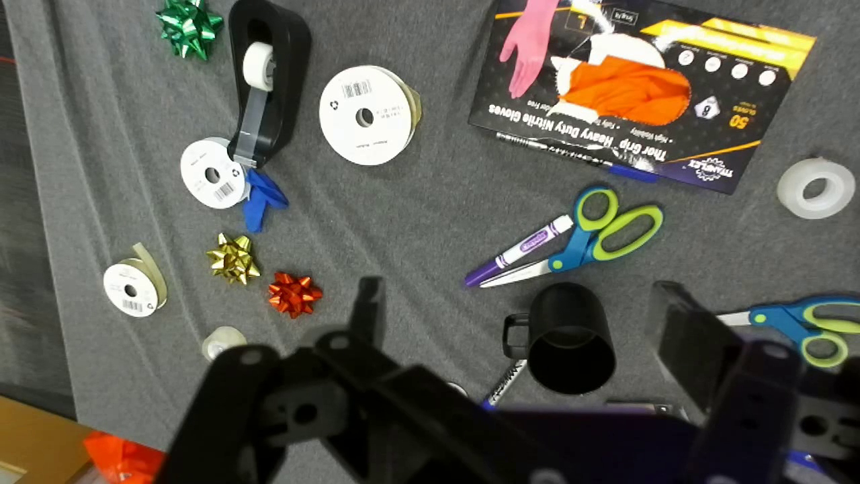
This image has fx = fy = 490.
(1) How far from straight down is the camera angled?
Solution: about 27°
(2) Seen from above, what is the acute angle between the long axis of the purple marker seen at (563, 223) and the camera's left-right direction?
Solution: about 40°
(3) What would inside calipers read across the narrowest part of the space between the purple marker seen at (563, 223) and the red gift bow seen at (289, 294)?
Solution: about 201 mm
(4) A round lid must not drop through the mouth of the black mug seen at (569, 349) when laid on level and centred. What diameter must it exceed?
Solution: about 79 mm
